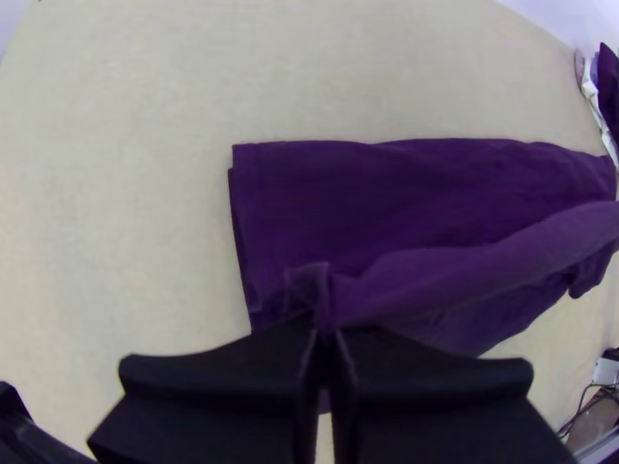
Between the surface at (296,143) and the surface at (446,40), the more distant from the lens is the surface at (446,40).
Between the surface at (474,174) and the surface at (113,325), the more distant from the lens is the surface at (474,174).
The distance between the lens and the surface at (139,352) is nineteen centimetres.
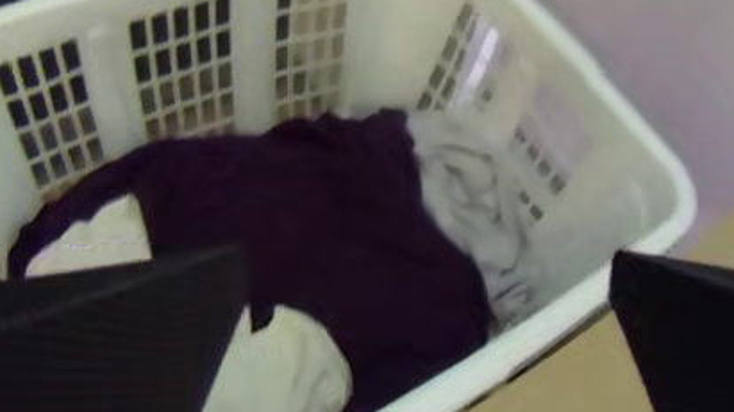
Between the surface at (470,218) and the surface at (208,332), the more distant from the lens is the surface at (470,218).
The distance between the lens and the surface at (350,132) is sixty centimetres.
